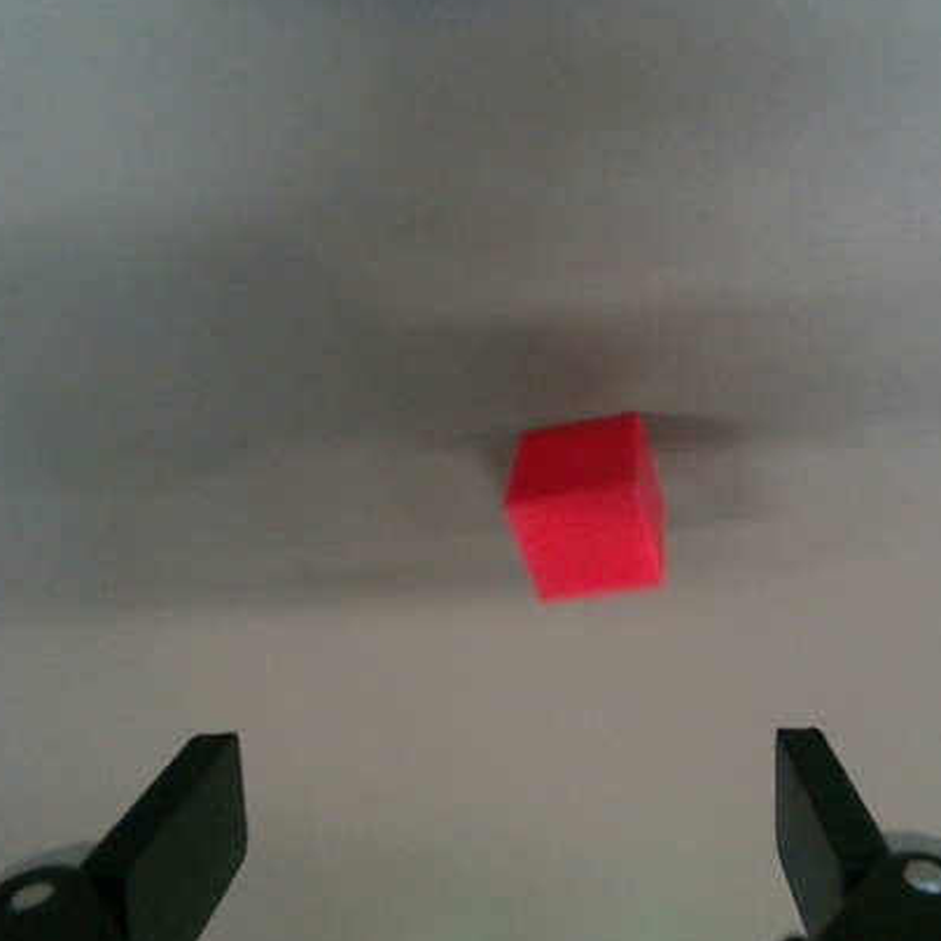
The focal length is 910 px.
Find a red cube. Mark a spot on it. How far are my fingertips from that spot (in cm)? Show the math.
Where the fingertips would meet: at (511, 743), depth ≈ 16.4 cm
Red cube: at (582, 503), depth ≈ 23.3 cm
Forward = object depth - fingertip depth = 23.3 - 16.4 = 6.9 cm
Right of the fingertips ≈ 1.4 cm
Down from the fingertips ≈ -3.7 cm
Total distance = √(forward² + right² + down²) = √(6.9² + 1.4² + (-3.7)²) = 8.0 cm
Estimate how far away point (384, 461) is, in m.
0.276
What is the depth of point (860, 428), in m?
0.253
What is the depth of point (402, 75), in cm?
21.5
